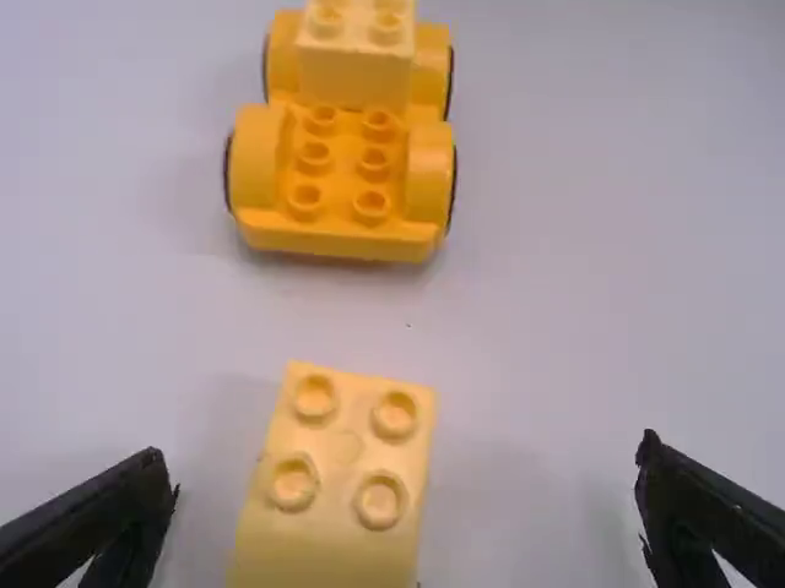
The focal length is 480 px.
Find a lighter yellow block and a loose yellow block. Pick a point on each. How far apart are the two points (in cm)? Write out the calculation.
Lighter yellow block: pixel (353, 76), depth ~ 13.3 cm
Loose yellow block: pixel (341, 471), depth ~ 8.8 cm
Difference across the image ~ 9.4 cm
Depth difference = 13.3 - 8.8 = 4.5 cm
Total distance = sqrt(difference across the image**2 + depth difference**2) = sqrt(9.4**2 + 4.5**2) = 10.4 cm
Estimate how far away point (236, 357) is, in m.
0.123
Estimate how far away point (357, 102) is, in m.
0.137
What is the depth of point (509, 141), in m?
0.176
